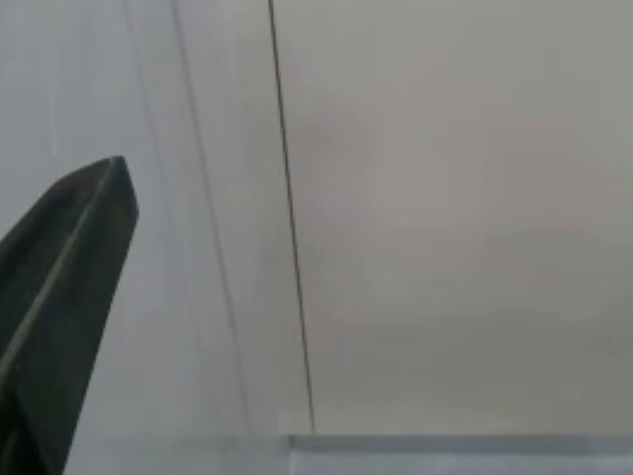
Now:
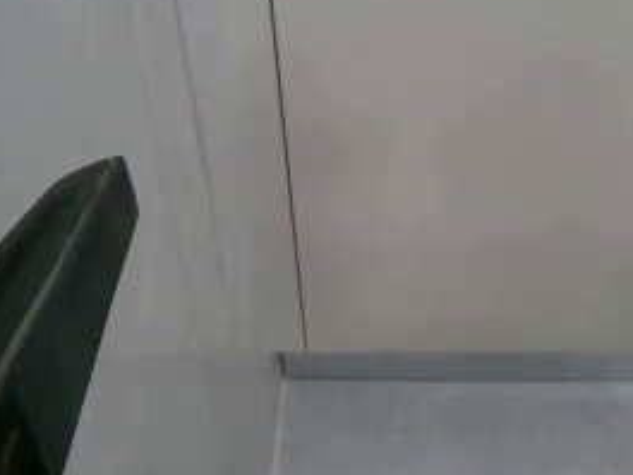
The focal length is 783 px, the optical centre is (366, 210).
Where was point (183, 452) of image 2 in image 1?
out of view
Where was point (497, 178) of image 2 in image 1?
[484, 298]
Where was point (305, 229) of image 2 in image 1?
[315, 338]
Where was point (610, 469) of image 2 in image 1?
out of view
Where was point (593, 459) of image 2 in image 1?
out of view
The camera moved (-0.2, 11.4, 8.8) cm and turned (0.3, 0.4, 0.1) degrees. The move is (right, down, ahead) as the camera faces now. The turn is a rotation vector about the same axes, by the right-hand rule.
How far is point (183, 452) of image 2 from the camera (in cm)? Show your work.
In image 1: out of view, so can't triangulate
Depth: about 45.5 cm
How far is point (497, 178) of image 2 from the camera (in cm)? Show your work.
In image 1: (484, 298)
Lens distortion: small
Corrected for the turn = (484, 298) rotated by (-0.3, -0.4, -0.1) degrees = (479, 302)
Disparity in y = 302 - 178 = 124 px
Pixels from centre = 302 - 210 = 92 px
Depth = (focal length * move down - pixels from centre * move ahead) / disparity = (783 * 11.4 - 92 * 8.8) / 124 = (8926.2 - 809.6) / 124 = 8116.6 / 124 = 65.5 cm
